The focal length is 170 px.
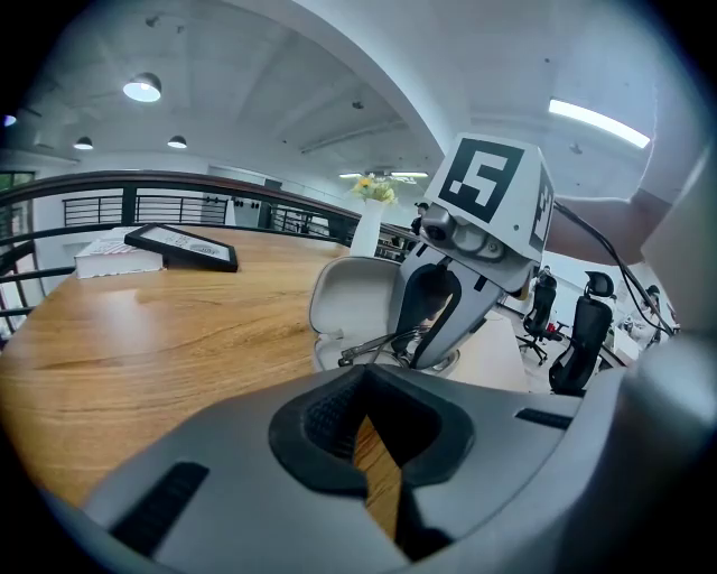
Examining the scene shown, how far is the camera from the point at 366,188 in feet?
1.79

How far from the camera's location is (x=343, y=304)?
0.585 ft

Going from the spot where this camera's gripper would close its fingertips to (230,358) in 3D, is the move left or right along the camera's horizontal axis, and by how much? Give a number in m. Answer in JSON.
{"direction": "left", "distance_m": 0.118}

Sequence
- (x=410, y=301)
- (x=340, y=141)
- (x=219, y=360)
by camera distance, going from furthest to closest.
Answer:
(x=340, y=141), (x=410, y=301), (x=219, y=360)

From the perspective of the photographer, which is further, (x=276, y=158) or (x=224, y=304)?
(x=276, y=158)

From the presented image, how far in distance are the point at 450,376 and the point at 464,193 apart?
7.40 inches

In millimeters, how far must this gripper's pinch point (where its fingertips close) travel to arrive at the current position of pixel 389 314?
83

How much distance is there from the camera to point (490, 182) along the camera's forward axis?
8.7cm

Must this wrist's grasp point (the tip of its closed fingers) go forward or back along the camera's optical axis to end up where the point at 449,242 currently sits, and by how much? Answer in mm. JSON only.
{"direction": "forward", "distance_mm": 21}

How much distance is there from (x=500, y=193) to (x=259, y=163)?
651.0 centimetres

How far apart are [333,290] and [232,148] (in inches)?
246.24

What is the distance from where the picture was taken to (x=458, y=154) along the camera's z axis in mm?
103

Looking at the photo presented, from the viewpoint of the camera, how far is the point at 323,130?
3.54 m

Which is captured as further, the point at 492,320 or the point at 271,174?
the point at 271,174

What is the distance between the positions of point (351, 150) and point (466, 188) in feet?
18.69

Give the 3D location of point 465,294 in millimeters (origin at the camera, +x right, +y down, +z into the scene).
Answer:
(86, 9, 124)

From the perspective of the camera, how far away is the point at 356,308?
184 millimetres

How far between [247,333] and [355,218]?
1249 millimetres

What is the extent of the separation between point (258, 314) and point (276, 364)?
8.3cm

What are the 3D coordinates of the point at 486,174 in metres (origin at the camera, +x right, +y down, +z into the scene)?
(0.088, -0.076, 0.088)

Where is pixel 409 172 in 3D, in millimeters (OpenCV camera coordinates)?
(1505, -3354, 4427)

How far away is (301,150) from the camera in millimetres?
4600

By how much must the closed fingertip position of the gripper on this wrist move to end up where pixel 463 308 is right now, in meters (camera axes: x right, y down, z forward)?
(0.076, -0.033, 0.013)

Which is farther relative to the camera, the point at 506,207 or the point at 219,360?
the point at 219,360

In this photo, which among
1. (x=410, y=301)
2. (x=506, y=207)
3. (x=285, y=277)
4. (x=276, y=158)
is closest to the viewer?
(x=506, y=207)

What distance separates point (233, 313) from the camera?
171 mm

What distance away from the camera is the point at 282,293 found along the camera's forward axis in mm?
256
